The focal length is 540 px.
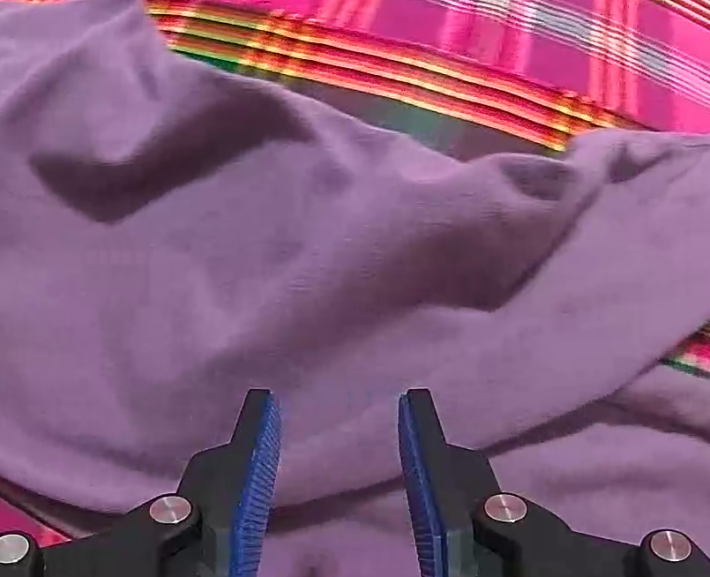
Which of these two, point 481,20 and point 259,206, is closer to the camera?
point 259,206

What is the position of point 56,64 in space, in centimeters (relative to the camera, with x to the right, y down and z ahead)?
(-13.1, -9.7, 19.6)

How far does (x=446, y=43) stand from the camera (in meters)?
0.23

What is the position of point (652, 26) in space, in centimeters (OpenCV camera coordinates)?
(16.6, -14.2, 24.1)

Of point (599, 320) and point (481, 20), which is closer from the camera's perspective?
point (599, 320)

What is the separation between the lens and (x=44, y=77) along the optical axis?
7.72 inches

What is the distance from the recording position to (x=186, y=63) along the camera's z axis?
0.614ft

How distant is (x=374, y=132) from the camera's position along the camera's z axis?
193 millimetres

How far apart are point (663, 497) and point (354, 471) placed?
0.13 metres

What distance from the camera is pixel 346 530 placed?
0.568 ft

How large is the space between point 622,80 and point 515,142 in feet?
0.24

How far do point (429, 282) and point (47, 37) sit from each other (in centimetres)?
20.7

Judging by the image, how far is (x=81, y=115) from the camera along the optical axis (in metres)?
0.19

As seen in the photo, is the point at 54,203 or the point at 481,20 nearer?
the point at 54,203

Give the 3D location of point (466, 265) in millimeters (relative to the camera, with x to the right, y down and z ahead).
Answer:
(37, -8, 176)

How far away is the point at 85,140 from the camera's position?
7.54 inches

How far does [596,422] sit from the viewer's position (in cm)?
18.2

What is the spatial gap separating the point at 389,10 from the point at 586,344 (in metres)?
0.17

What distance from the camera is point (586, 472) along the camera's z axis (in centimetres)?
17.8

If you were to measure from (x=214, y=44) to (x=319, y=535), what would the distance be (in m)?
0.21

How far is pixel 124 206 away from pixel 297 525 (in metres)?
0.13
